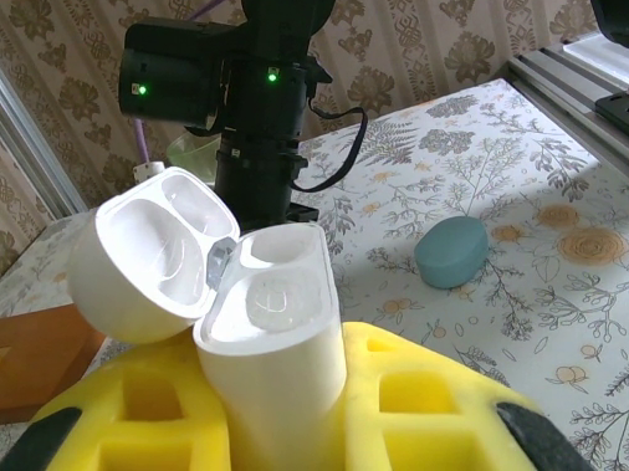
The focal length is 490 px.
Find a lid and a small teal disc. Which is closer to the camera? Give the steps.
Lid: pixel (147, 262), depth: about 6.9 cm
Small teal disc: pixel (451, 252), depth: about 33.5 cm
Comparison: 6.9 < 33.5
Answer: lid
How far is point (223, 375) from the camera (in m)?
0.063
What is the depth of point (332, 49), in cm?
67.5
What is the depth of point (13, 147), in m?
0.755
